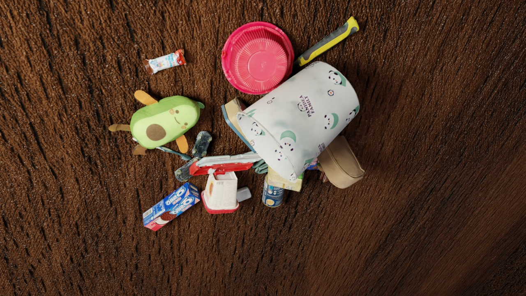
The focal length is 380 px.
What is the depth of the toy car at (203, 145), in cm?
113.5
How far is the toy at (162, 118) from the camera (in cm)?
101.4
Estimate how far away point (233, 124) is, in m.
1.07
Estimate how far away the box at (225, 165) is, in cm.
114.5
